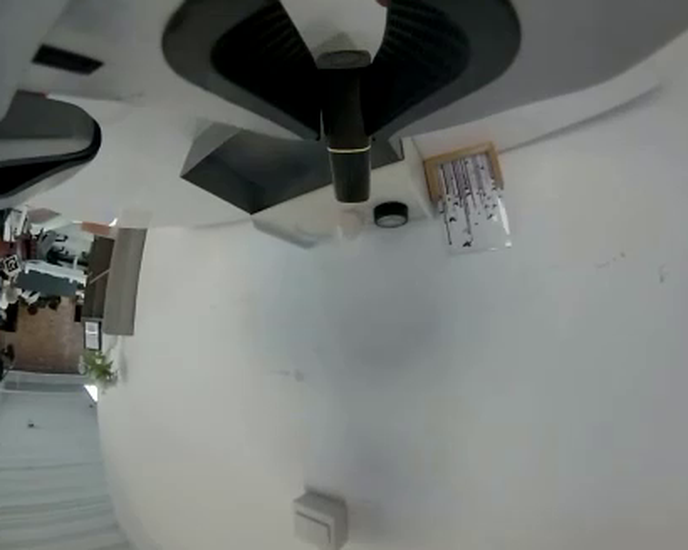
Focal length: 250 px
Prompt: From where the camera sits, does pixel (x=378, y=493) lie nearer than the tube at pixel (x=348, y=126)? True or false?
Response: False

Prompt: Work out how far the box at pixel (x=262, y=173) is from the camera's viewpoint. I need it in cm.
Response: 34.9 cm

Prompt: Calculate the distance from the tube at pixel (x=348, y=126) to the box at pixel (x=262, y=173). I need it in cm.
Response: 29.2 cm

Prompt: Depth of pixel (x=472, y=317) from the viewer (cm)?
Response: 31.3 cm

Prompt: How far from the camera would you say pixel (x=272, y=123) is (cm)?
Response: 7.9 cm

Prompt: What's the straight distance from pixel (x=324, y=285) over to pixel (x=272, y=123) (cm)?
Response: 36.7 cm

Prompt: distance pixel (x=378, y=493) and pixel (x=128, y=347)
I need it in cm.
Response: 118.7 cm

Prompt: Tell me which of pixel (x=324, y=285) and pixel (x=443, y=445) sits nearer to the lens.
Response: Pixel (x=443, y=445)

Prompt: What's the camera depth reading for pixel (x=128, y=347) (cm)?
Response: 93.2 cm

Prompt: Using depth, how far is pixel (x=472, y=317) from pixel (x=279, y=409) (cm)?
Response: 37.9 cm

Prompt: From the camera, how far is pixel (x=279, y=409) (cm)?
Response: 44.8 cm

